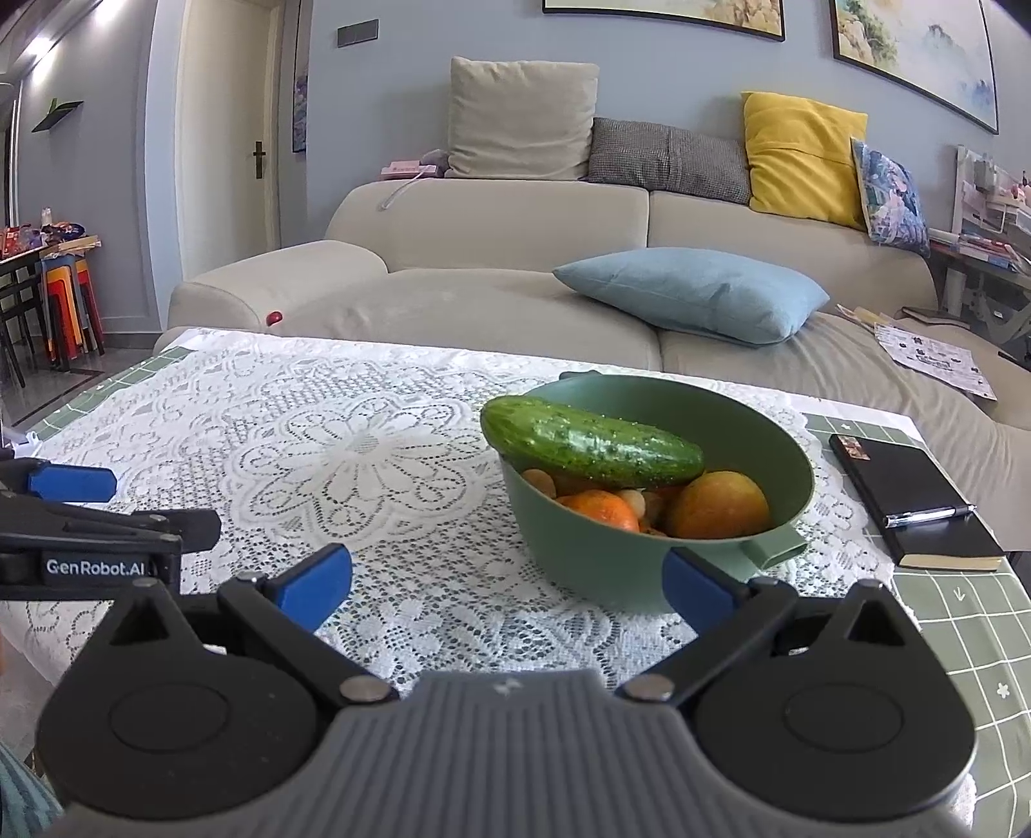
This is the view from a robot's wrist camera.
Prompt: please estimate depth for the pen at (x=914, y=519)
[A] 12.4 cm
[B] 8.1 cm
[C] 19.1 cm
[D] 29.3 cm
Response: D

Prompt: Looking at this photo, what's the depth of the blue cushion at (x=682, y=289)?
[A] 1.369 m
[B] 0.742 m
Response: B

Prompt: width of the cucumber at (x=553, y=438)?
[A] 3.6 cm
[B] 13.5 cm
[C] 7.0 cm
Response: A

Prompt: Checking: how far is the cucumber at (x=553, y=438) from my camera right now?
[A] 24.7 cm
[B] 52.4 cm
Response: A

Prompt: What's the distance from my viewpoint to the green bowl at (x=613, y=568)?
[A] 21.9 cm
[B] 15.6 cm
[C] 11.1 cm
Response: A

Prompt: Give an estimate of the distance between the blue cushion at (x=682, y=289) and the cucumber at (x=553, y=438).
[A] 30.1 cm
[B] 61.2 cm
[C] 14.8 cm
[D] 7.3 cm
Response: B

